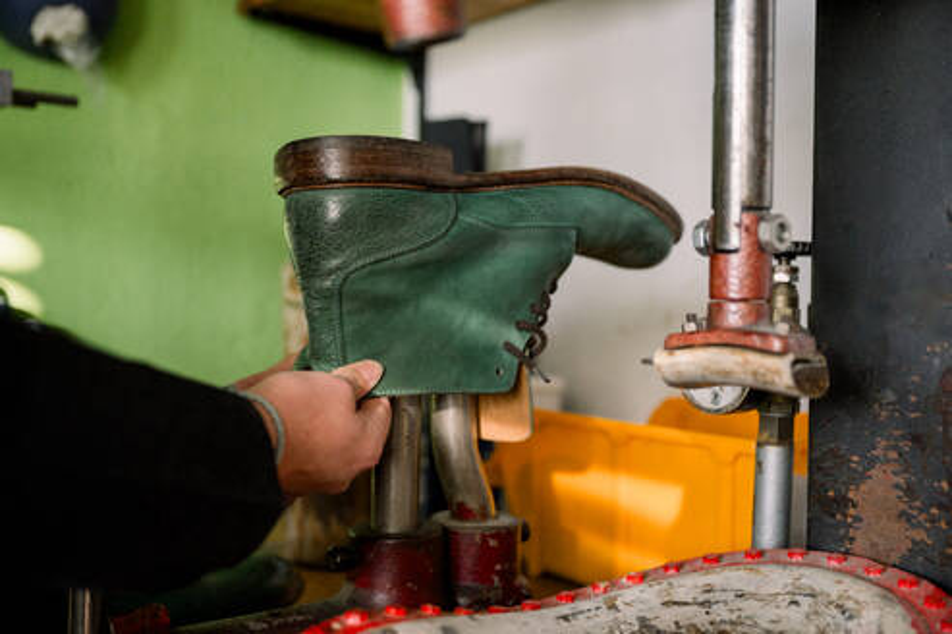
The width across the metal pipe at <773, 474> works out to 2.3 cm.
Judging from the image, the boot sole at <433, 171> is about 28.5 cm long.
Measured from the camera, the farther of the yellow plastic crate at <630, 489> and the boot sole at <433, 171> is the yellow plastic crate.
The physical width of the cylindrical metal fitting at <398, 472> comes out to 3.3 cm.
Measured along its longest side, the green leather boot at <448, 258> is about 28.1 cm.
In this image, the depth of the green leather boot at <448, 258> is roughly 86.4 cm.
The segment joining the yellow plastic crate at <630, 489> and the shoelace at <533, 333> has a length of 28.4 cm.
